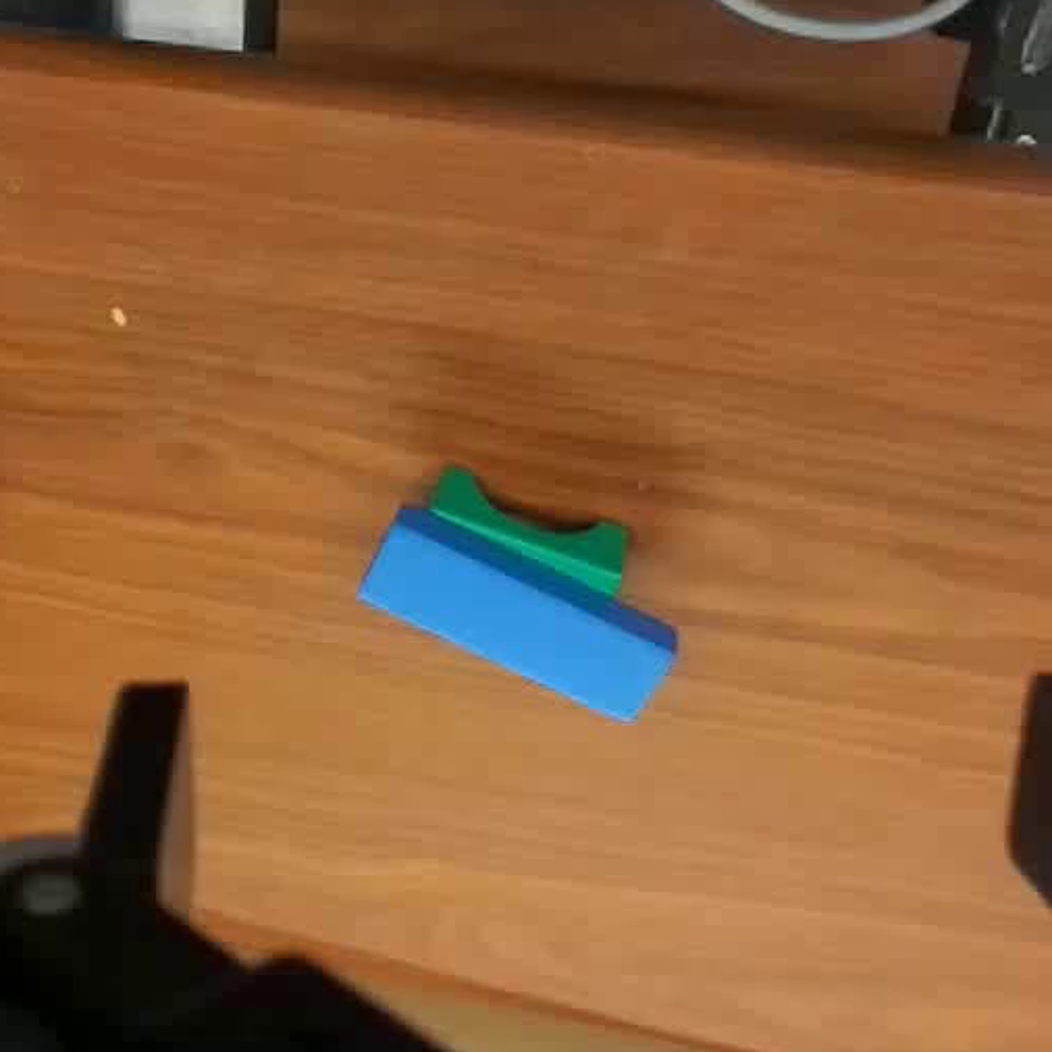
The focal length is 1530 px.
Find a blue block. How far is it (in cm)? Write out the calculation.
Pixel: (452, 583)
Edges: (379, 548), (660, 682)
Span in pixels = √((660 - 379)² + (682 - 548)²) = 311 px
True span ≈ 9.0 cm
Depth = focal length · true span / span in pixels = 1530 · 9.0 / 311 = 44.3 cm
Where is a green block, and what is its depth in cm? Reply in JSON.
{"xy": [581, 551], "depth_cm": 44.9}
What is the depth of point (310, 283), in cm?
45.3
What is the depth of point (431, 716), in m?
0.527
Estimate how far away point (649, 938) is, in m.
0.557
